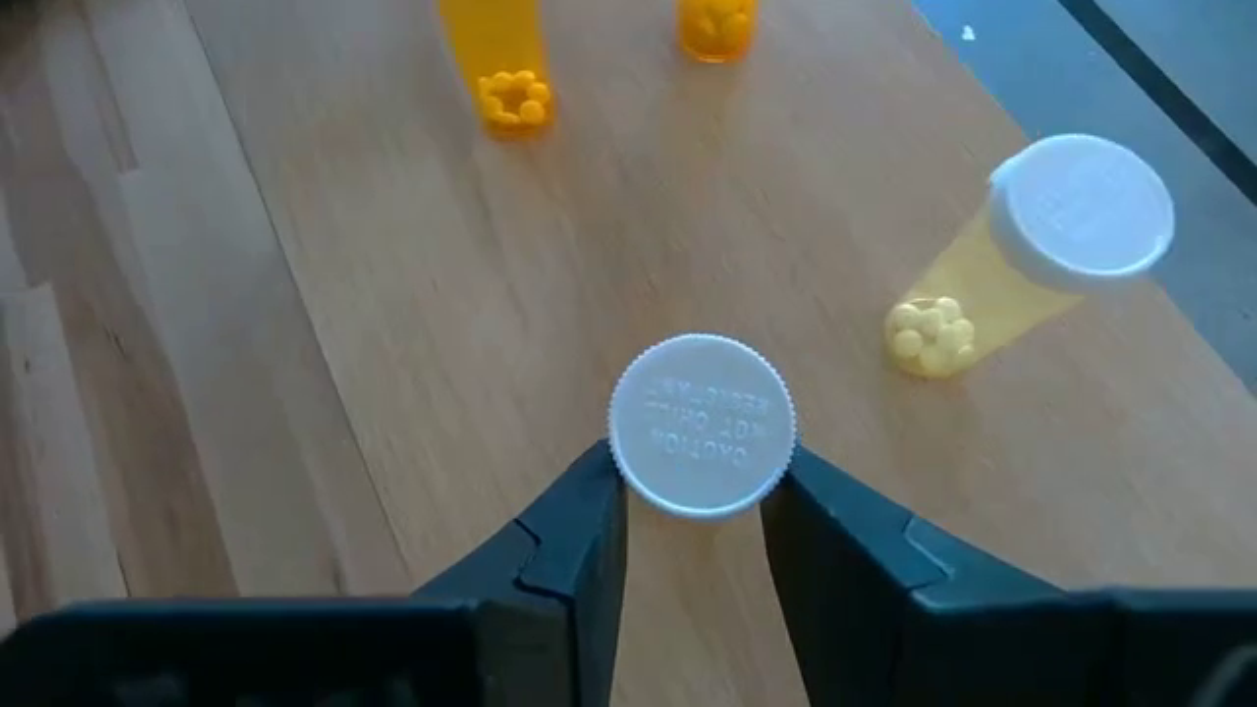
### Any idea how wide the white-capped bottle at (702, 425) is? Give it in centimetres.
2.7 centimetres

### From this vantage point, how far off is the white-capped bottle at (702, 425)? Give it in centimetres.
9.0 centimetres

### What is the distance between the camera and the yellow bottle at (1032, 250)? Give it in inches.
3.8 inches

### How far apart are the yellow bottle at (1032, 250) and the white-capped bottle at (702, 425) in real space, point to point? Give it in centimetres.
5.8 centimetres

